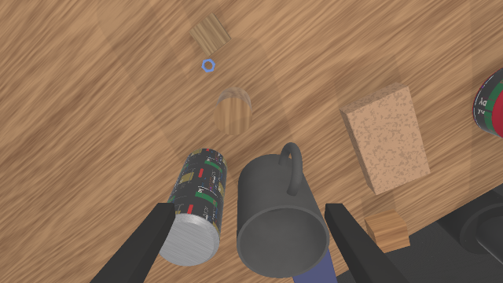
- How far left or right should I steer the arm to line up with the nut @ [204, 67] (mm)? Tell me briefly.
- It comes to 48 millimetres left.
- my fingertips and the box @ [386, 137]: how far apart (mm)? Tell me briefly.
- 224 millimetres from the fingertips.
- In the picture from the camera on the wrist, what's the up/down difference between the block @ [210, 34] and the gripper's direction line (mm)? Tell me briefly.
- Moving 90 millimetres up aligns it.
